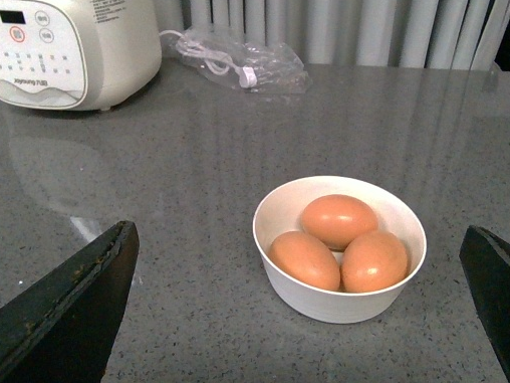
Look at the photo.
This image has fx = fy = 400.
- Any idea how wide the white bowl is?
- 11.5 cm
- Determine the length of the egg at x=296, y=251.
- 5.0 cm
- Guess how far the egg at x=296, y=251 is from the lens.
- 26.5 cm
- how far apart the white bowl at x=278, y=211 and the egg at x=296, y=251
- 5.2 cm
